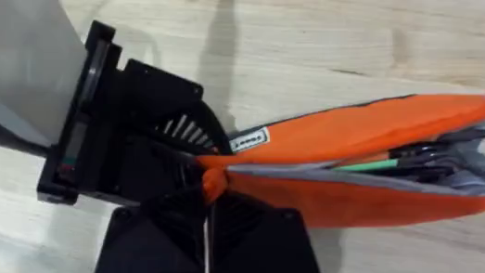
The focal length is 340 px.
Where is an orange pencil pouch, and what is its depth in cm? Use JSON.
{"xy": [278, 170], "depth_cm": 23.0}
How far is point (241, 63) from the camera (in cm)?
34.0
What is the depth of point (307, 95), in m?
0.32
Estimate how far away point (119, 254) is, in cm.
12.7
